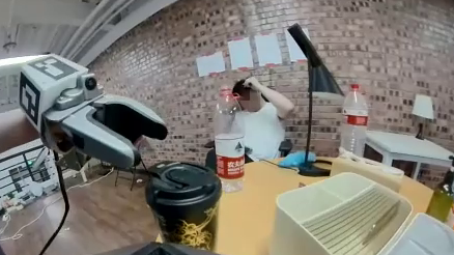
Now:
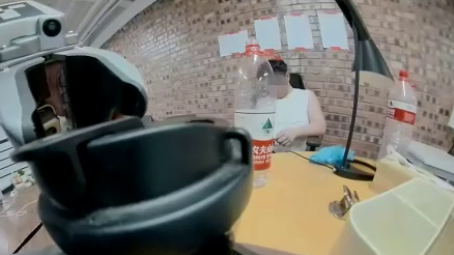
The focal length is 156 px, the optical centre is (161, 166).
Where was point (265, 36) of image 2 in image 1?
[238, 56]
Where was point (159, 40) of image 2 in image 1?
[141, 63]
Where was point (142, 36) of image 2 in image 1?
[125, 59]
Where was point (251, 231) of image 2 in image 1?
[233, 221]
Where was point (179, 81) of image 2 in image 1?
[163, 100]
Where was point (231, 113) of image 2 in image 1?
[212, 127]
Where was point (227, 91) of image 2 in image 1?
[207, 108]
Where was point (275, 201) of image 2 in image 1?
[249, 200]
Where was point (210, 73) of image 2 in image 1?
[191, 92]
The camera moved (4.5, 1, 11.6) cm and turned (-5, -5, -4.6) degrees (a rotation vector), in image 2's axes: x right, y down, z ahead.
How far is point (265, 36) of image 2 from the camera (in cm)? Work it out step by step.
In image 1: (238, 56)
Lens distortion: too large to triangulate
Depth by eye: about 95.8 cm
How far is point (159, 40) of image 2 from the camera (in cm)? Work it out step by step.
In image 1: (141, 63)
Lens distortion: too large to triangulate
Depth by eye: about 173.3 cm
